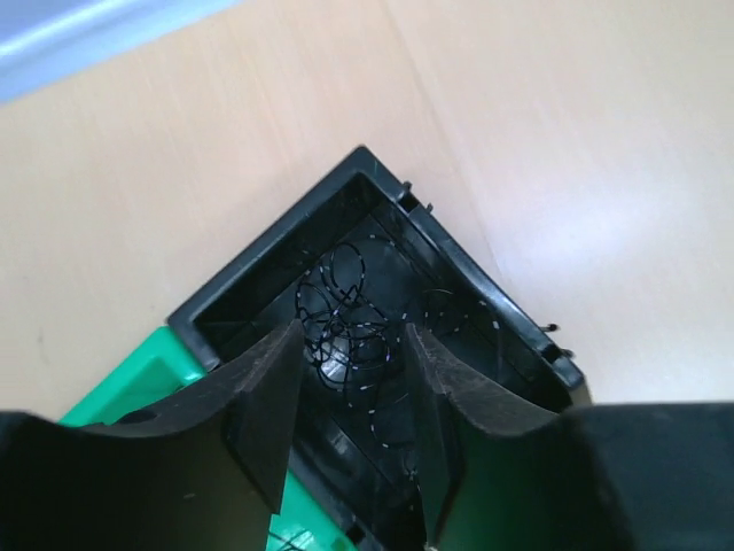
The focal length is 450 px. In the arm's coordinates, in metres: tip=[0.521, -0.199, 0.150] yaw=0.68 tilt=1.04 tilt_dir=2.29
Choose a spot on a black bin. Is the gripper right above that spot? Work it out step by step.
Black bin: at (275, 247)
Going straight down, the gripper lands at: (374, 338)
Offset right in the picture ~ -0.040 m
Offset up in the picture ~ 0.038 m
Picture right, in the arm's axes = (cos(yaw), sin(yaw)) = (cos(0.68), sin(0.68)) = (0.778, 0.629)
Picture up, in the arm's axes = (-sin(yaw), cos(yaw)) = (-0.629, 0.778)
Move = offset right * picture right + offset up * picture up = -0.040 * (0.778, 0.629) + 0.038 * (-0.629, 0.778) = (-0.055, 0.004) m
Target = tip + move = (0.521, -0.199) + (-0.055, 0.004) = (0.466, -0.195) m
Distance to move = sqrt((-0.055)**2 + 0.004**2) = 0.055 m
Lined up (within 0.02 m)? 0.055 >= 0.02, so no
